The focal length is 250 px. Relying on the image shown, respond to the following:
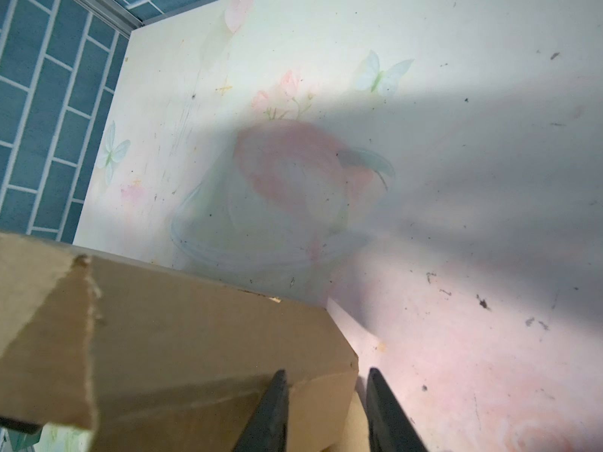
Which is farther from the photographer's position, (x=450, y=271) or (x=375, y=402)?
(x=450, y=271)

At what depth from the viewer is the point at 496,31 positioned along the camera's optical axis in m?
0.160

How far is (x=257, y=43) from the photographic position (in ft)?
0.986

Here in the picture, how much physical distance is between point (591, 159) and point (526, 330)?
0.091 m

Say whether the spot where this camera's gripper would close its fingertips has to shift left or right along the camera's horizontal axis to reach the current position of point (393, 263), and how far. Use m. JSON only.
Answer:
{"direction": "right", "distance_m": 0.057}

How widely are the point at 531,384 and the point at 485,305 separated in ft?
0.133

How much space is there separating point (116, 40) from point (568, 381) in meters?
0.792

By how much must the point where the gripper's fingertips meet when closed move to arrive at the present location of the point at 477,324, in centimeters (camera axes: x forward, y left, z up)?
(4.5, -9.4, 0.1)

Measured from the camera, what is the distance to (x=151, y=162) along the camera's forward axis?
393 millimetres

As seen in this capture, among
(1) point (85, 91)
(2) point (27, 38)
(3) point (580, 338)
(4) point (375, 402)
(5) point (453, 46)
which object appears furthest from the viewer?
(1) point (85, 91)

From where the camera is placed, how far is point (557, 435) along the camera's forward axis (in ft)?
0.360

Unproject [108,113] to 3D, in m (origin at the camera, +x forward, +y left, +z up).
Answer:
(0.521, 0.359, 0.195)

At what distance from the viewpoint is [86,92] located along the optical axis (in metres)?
0.543

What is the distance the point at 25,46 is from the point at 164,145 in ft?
1.065

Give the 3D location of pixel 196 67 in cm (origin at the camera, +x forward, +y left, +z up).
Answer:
(36.7, 14.0, 20.0)

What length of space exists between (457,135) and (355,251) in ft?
0.327

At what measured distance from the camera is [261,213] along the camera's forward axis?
0.250 m

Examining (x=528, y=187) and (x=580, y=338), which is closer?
(x=580, y=338)

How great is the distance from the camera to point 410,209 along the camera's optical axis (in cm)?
17.0

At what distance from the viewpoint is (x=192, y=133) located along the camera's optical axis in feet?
1.132

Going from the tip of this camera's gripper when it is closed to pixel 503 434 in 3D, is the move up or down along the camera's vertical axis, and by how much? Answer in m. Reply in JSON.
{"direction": "down", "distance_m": 0.049}

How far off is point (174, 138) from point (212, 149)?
0.090 metres

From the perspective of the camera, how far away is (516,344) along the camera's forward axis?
0.125 metres

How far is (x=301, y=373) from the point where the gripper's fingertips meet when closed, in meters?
0.022

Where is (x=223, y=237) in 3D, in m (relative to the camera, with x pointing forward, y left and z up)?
(0.275, 0.080, -0.012)

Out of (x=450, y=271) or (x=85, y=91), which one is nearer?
(x=450, y=271)

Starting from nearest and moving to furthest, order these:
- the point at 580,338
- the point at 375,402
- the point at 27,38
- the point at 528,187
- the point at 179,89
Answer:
the point at 375,402, the point at 580,338, the point at 528,187, the point at 179,89, the point at 27,38
